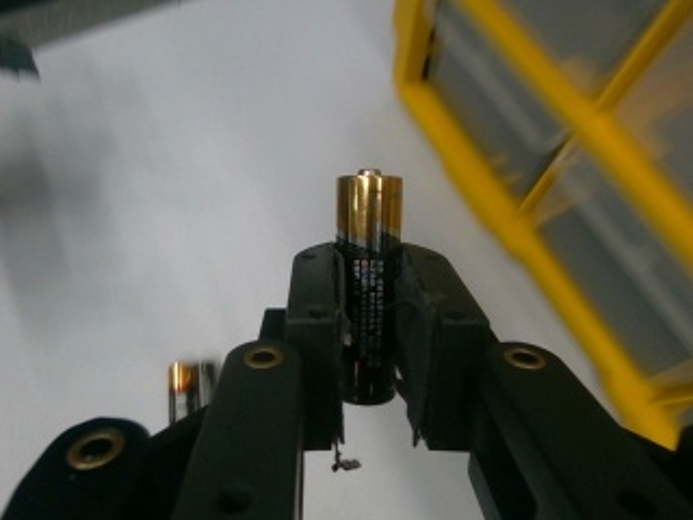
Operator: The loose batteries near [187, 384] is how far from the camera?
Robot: 0.265 m
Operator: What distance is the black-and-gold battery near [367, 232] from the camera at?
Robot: 0.091 m
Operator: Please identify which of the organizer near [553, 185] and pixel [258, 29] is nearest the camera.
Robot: the organizer near [553, 185]
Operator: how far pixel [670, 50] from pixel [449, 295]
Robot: 0.149 m
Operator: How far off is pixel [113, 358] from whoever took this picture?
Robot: 0.281 m
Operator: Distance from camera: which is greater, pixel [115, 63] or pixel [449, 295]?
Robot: pixel [115, 63]
